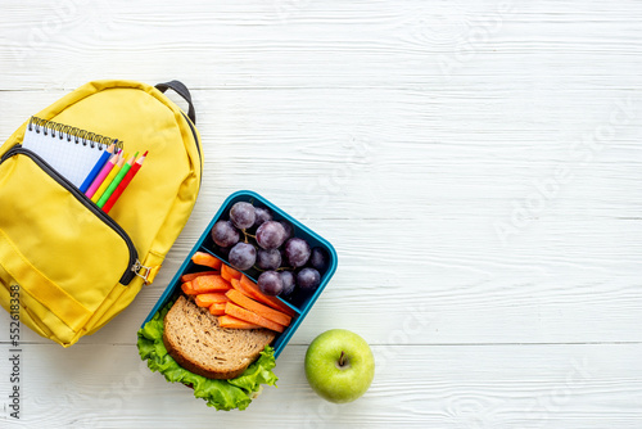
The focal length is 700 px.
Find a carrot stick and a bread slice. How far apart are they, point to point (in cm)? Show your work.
Carrot stick: at (258, 307), depth ≈ 77.5 cm
Bread slice: at (209, 342), depth ≈ 76.8 cm
Difference across the image ≈ 6.5 cm
Depth difference = 77.5 − 76.8 = 0.7 cm
Distance = √(difference across the image² + depth difference²) = √(6.5² + 0.7²) = 6.5 cm
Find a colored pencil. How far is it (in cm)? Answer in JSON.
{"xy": [123, 184], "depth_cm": 75.1}
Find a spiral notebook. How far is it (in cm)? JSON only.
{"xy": [66, 148], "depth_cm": 74.8}
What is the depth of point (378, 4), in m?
0.871
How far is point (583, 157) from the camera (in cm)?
87.5
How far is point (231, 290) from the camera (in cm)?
77.4
